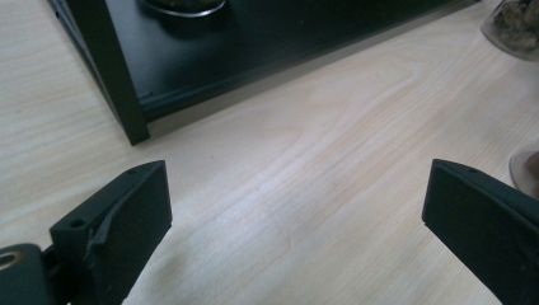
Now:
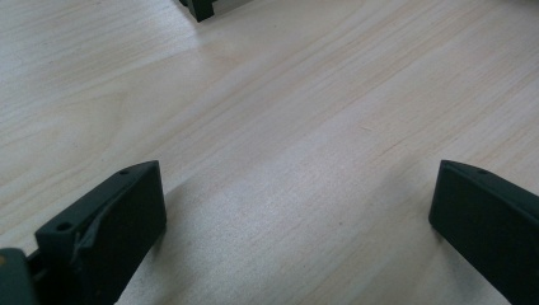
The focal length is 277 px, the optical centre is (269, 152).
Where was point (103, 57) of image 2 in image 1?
[11, 185]
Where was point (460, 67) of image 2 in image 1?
[382, 214]
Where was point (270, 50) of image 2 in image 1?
[204, 186]
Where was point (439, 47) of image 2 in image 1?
[365, 190]
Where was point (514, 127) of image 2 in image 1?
[423, 284]
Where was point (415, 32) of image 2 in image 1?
[345, 171]
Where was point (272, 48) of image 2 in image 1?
[207, 184]
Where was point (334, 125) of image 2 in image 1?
[261, 283]
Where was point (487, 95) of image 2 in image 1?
[403, 247]
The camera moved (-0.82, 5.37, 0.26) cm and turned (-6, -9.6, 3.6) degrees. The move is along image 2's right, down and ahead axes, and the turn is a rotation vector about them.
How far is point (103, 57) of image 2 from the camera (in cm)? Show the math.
Match in image 1: (11, 185)
Lens distortion: small
Without the rotation = (11, 185) rotated by (6, 9.6, -3.6) degrees = (90, 166)
Disparity in y = 166 - 57 = 109 px
Pixels from centre = 166 - 152 = 14 px
Depth = (focal length * move down - pixels from centre * move ahead) / disparity = (277 * 5.37 - 14 * 0.26) / 109 = (1487.49 - 3.64) / 109 = 1483.85 / 109 = 13.6 cm
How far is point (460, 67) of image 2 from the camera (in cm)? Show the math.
Match in image 1: (382, 214)
Lens distortion: small
Without the rotation = (382, 214) rotated by (6, 9.6, -3.6) degrees = (441, 179)
Disparity in y = 179 - 67 = 112 px
Pixels from centre = 179 - 152 = 27 px
Depth = (focal length * move down - pixels from centre * move ahead) / disparity = (277 * 5.37 - 27 * 0.26) / 112 = (1487.49 - 7.02) / 112 = 1480.47 / 112 = 13.2 cm
